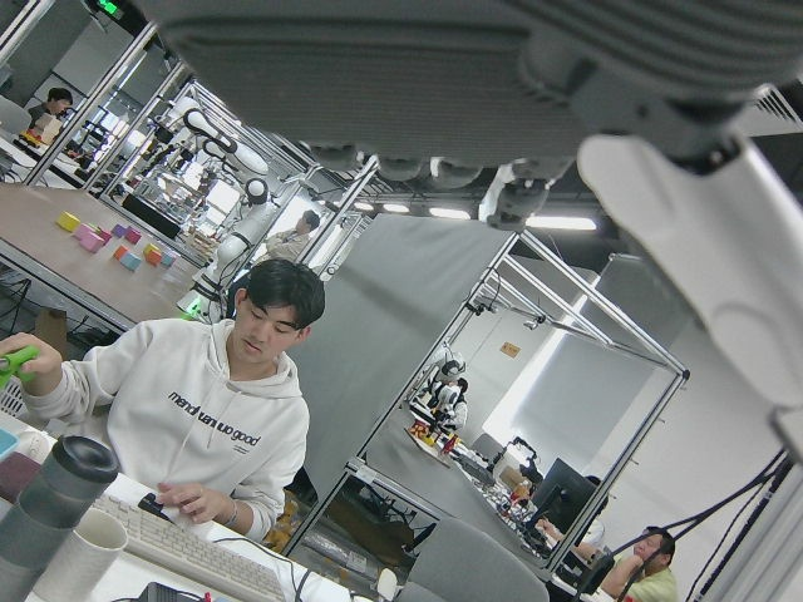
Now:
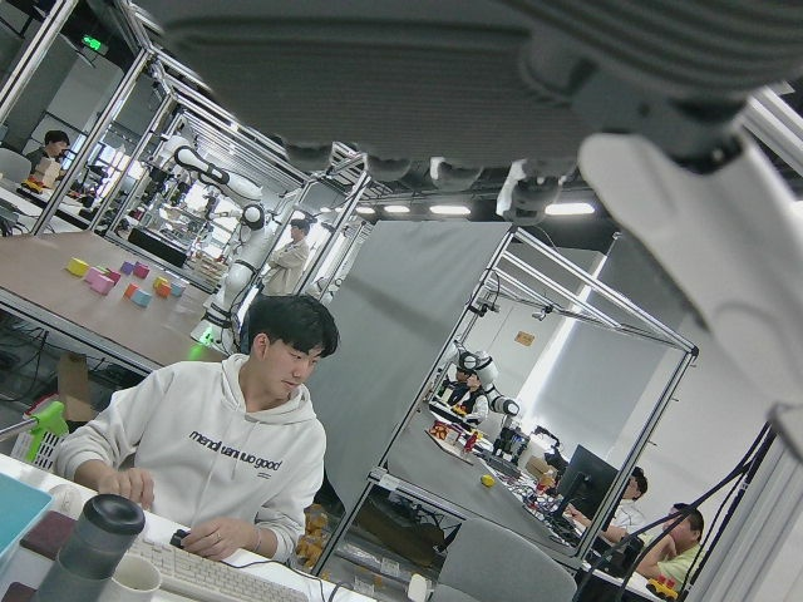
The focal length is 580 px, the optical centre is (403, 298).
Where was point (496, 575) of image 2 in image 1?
[467, 578]
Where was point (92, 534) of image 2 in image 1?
[59, 478]
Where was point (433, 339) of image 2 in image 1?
[426, 333]
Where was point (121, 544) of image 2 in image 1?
[88, 492]
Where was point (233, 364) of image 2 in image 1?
[222, 329]
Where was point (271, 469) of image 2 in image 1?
[249, 444]
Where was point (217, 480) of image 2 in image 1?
[192, 448]
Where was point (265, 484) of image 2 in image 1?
[242, 459]
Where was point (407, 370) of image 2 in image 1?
[395, 362]
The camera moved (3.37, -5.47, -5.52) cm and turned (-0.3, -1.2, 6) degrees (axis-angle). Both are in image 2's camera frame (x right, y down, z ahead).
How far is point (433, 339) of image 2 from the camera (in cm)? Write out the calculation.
Same point in image 1: (426, 333)
Lens distortion: small
Without the rotation = (426, 333) rotated by (0.3, 1.2, -6) degrees = (442, 327)
Parallax in y = 327 − 339 = -12 px
Pixels from centre = 327 − 298 = 29 px
Depth = (focal length × move down − pixels from centre × move ahead) ÷ parallax = (580 × (-5.47) − 29 × (-5.52)) ÷ (-12) = (-3172.6 − (-160.08)) ÷ (-12) = -3012.52 ÷ (-12) = 251.0 cm
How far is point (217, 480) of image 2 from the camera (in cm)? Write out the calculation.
Same point in image 1: (192, 448)
Lens distortion: small
Without the rotation = (192, 448) rotated by (0.3, 1.2, -6) degrees = (222, 464)
Parallax in y = 464 − 480 = -16 px
Pixels from centre = 464 − 298 = 166 px
Depth = (focal length × move down − pixels from centre × move ahead) ÷ parallax = (580 × (-5.47) − 166 × (-5.52)) ÷ (-16) = (-3172.6 − (-916.32)) ÷ (-16) = -2256.28 ÷ (-16) = 141.0 cm
